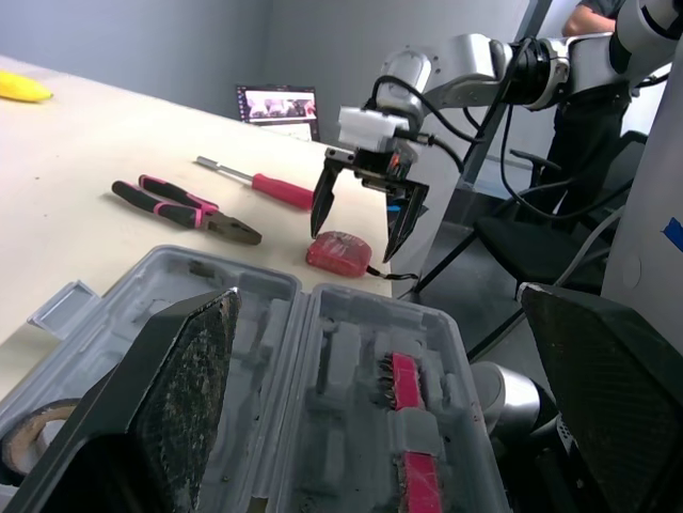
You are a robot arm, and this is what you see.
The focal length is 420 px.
The distance between the lens and the point at (67, 368) is 8.3 inches.
As for the point at (519, 72) and the point at (447, 363), the farther away is the point at (519, 72).
Looking through the camera, the point at (35, 415) is about 7.3 inches away.
Along the camera's viewing axis, the point at (109, 277) is 11.8 inches out.
The distance separating the point at (109, 277) and the point at (271, 172) is roughly 11.7 inches.
The z-distance from the camera to the point at (495, 51) is 14.9 inches.
The depth of the point at (271, 172) is 22.0 inches.
